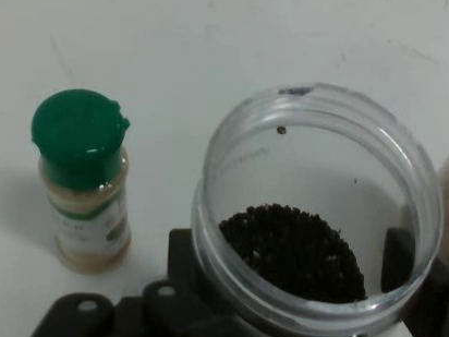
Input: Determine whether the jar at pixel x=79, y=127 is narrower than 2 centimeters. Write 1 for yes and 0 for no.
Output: 0
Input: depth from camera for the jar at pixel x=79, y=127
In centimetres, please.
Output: 25.8
